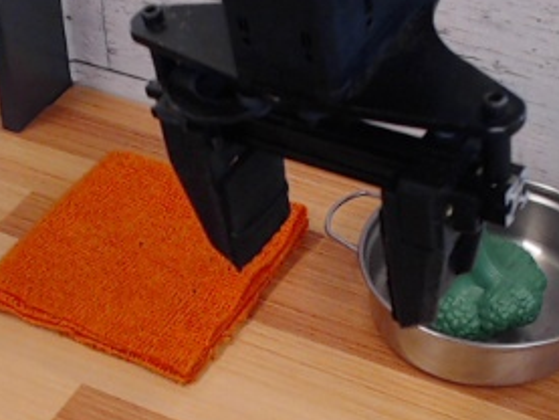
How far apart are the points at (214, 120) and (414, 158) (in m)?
0.052
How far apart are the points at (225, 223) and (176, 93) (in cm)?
3.7
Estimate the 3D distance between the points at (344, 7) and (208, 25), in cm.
5.1
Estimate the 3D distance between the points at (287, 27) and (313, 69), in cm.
1.1
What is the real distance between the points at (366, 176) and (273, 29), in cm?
4.4
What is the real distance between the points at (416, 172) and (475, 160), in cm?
1.5
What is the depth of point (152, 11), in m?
0.302
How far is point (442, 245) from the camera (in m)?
0.275
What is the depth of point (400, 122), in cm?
26.1
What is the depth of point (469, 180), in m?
0.269
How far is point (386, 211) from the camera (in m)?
0.276
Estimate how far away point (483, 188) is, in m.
0.267
